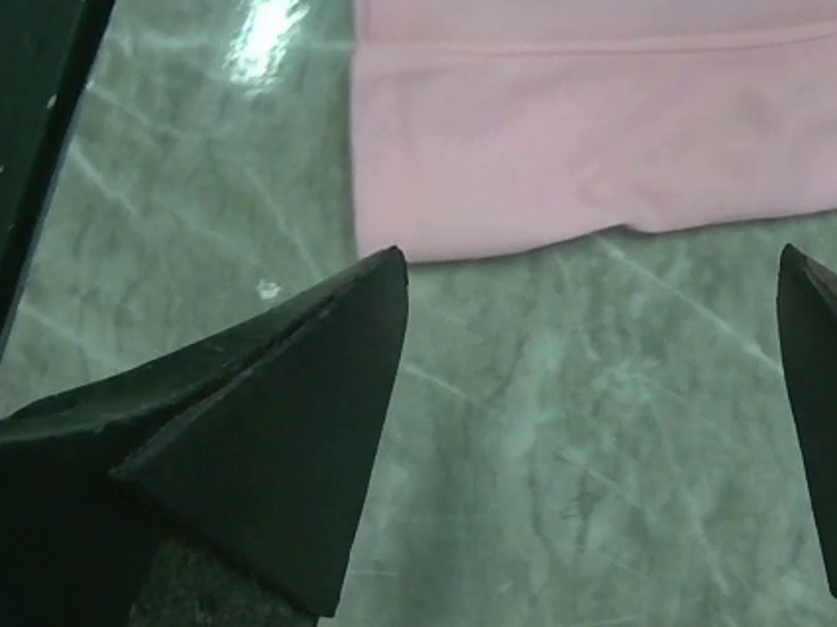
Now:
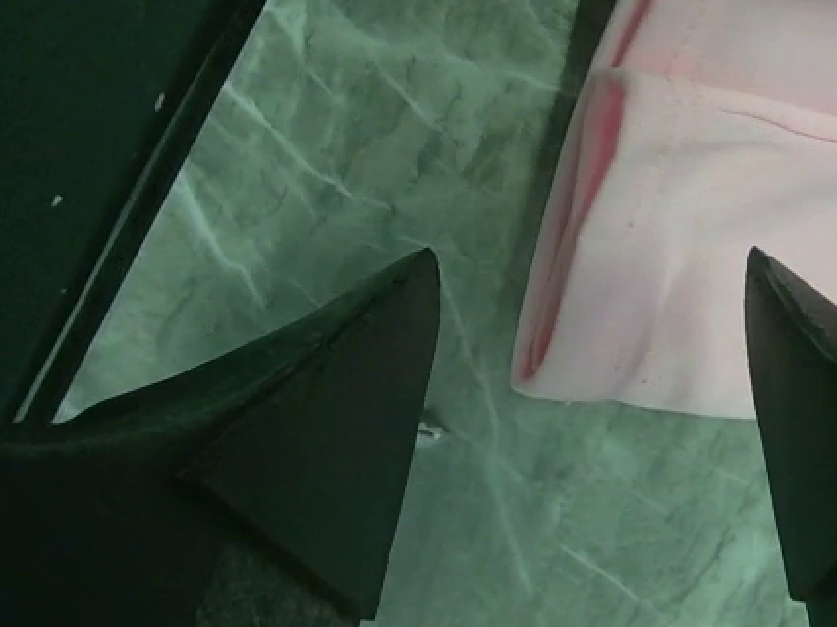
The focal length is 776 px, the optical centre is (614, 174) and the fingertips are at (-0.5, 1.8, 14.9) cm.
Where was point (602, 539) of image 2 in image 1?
[422, 350]
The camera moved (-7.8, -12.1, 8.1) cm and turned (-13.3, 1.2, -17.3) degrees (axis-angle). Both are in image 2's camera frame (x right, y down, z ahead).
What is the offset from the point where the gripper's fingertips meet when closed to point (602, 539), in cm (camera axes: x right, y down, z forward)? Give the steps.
Same point in image 1: (422, 350)
Lens distortion: small
Without the rotation = (422, 350) rotated by (13.3, -1.2, 17.3) degrees = (392, 104)
Parallax in y = 104 - 539 = -435 px
Pixels from centre = 104 - 174 = -70 px
Depth = (focal length × move down - pixels from centre × move ahead) / parallax = (776 × (-12.1) - (-70) × 8.1) / (-435) = (-9389.6 - (-567)) / (-435) = -8822.6 / (-435) = 20.3 cm
Right of the camera = (x - centre x) × depth / focal length = (602 - 614) × 20.3 / 776 = -0.3 cm
Down from the camera = (y - centre y) × depth / focal length = (539 - 174) × 20.3 / 776 = 9.5 cm
From the fingertips = (right, down, depth) - fingertips = (-0.3, 9.5, 20.3) - (-0.5, 1.8, 14.9) = (0.2, 7.7, 5.4) cm
Between the fingers? no
